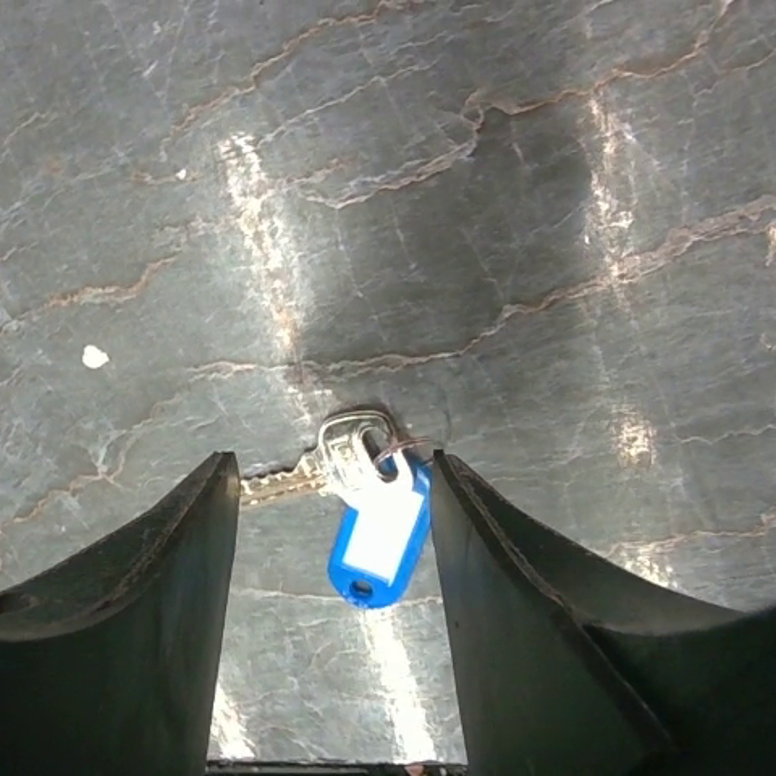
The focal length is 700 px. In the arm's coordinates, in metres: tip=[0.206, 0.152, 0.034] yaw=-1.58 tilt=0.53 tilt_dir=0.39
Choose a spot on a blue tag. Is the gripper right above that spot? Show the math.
Blue tag: pixel (387, 521)
Spot straight below the gripper: (356, 422)
Gap right in the picture ~ 0.008 m
Gap up in the picture ~ -0.027 m
Picture right, in the arm's axes = (cos(yaw), sin(yaw)) = (cos(-1.58), sin(-1.58)) = (-0.009, -1.000)
Picture up, in the arm's axes = (-sin(yaw), cos(yaw)) = (1.000, -0.009)
Move = gap right * picture right + gap up * picture up = 0.008 * (-0.009, -1.000) + (-0.027) * (1.000, -0.009) = (-0.027, -0.008) m
New position = tip + move = (0.206, 0.152) + (-0.027, -0.008) = (0.179, 0.144) m
Length of the move = sqrt((-0.027)**2 + (-0.008)**2) = 0.028 m
Lined up (within 0.02 m)? 0.028 >= 0.02, so no
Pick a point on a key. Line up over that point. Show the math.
Key: pixel (333, 469)
Spot straight below the gripper: (356, 422)
Gap right in the picture ~ -0.006 m
Gap up in the picture ~ -0.013 m
Picture right, in the arm's axes = (cos(yaw), sin(yaw)) = (cos(-1.58), sin(-1.58)) = (-0.009, -1.000)
Picture up, in the arm's axes = (-sin(yaw), cos(yaw)) = (1.000, -0.009)
Move = gap right * picture right + gap up * picture up = -0.006 * (-0.009, -1.000) + (-0.013) * (1.000, -0.009) = (-0.013, 0.006) m
New position = tip + move = (0.206, 0.152) + (-0.013, 0.006) = (0.193, 0.158) m
Length of the move = sqrt((-0.013)**2 + 0.006**2) = 0.014 m
Lined up to begin with (within 0.02 m)? 0.014 < 0.02, so yes
